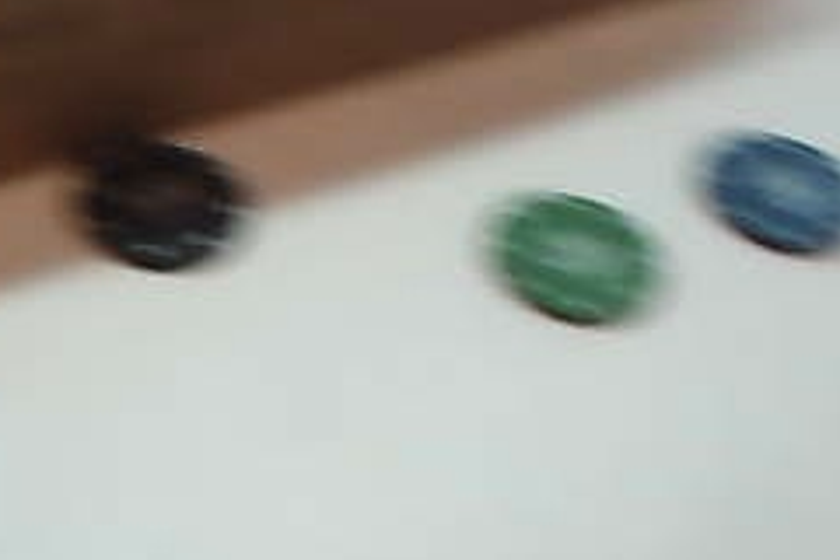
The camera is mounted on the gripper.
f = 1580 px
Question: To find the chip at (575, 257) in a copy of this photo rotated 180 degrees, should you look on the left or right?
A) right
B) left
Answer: B)

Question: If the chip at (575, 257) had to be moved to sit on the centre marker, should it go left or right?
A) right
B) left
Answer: B)

